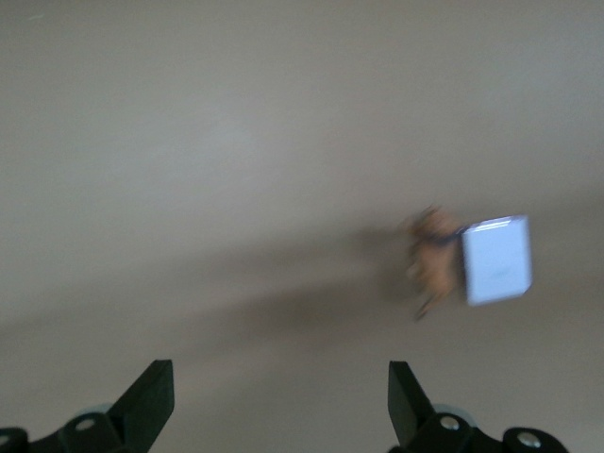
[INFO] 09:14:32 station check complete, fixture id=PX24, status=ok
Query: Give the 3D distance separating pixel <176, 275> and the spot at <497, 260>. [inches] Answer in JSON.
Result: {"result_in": 13.7}
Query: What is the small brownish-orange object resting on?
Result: A plain, pale surface
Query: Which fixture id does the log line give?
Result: The log line gives the fixture id as PX24.
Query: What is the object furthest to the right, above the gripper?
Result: It is a pale blue, box-shaped object.
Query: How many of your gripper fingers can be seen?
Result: Two
